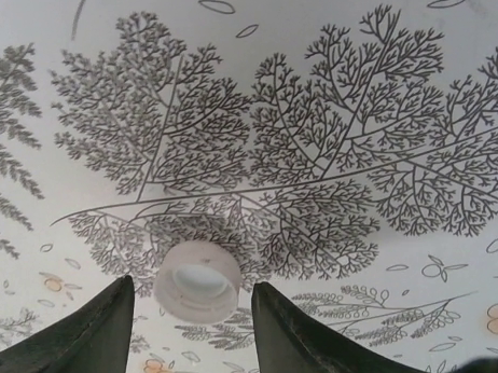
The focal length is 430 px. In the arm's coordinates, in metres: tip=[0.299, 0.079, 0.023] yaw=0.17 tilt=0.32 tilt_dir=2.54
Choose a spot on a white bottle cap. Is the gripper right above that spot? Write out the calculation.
White bottle cap: pixel (199, 277)
Where the gripper would land: (192, 283)
Offset right in the picture: about 0.002 m
Offset up in the picture: about 0.001 m
Picture right, in the arm's axes = (cos(yaw), sin(yaw)) = (cos(0.17), sin(0.17)) = (0.986, 0.169)
Picture up, in the arm's axes = (-sin(yaw), cos(yaw)) = (-0.169, 0.986)
Move = offset right * picture right + offset up * picture up = 0.002 * (0.986, 0.169) + 0.001 * (-0.169, 0.986) = (0.002, 0.001) m
Goal = tip + move = (0.299, 0.079) + (0.002, 0.001) = (0.301, 0.080) m
Distance to move = sqrt(0.002^2 + 0.001^2) = 0.002 m
Lined up (within 0.02 m)? 0.002 < 0.02, so yes
